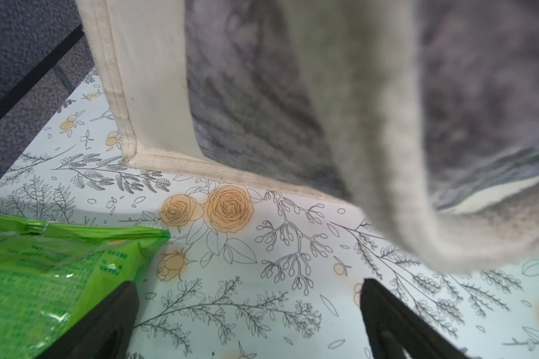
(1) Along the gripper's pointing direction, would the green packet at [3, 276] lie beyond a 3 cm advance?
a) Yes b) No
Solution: b
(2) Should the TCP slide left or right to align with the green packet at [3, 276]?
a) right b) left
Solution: b
